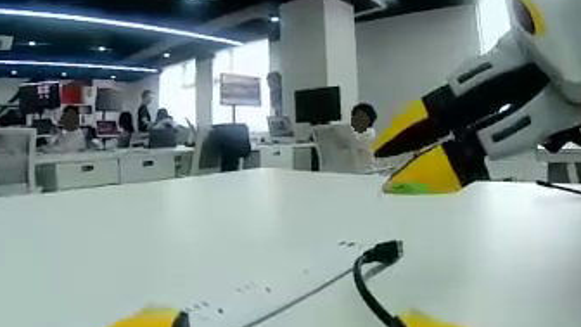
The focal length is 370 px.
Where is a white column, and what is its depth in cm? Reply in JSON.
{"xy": [317, 51], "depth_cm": 430.3}
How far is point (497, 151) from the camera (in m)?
0.191
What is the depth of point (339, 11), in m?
4.462
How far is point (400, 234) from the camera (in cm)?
37.1
